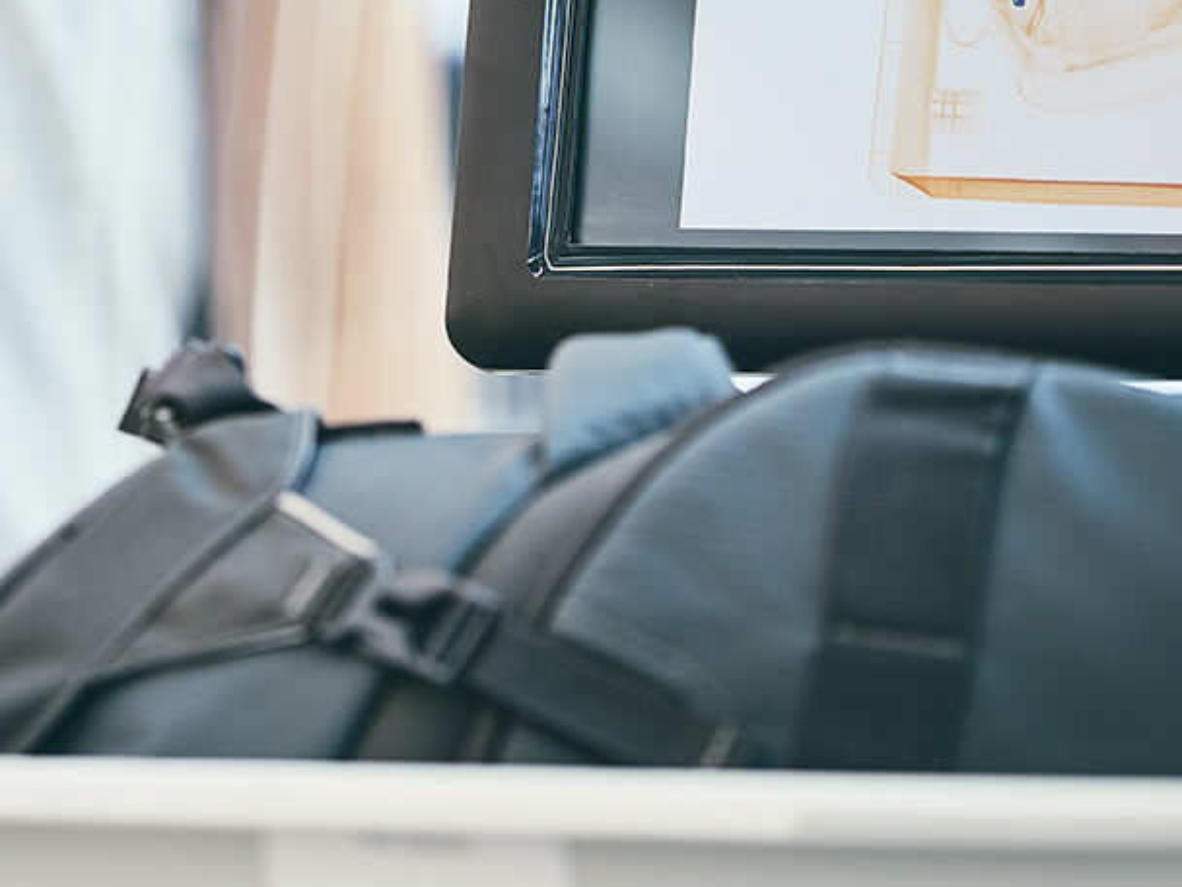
**The black webbing strap at pixel 494,652 — how wide is it in reality, in millimeters?**
about 25 millimeters

**How far off is the dark grey backpack from whoever took this picture, in millimeters?**
about 687 millimeters

